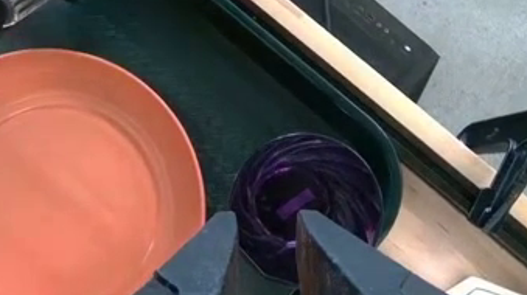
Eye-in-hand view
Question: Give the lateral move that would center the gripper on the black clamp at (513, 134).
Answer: 21.6 cm to the right.

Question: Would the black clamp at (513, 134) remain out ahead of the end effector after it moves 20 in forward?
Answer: No.

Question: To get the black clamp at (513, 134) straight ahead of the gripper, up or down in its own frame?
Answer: Down.

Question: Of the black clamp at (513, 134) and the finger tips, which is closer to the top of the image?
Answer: The black clamp at (513, 134).

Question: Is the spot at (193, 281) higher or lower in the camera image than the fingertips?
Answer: Lower.

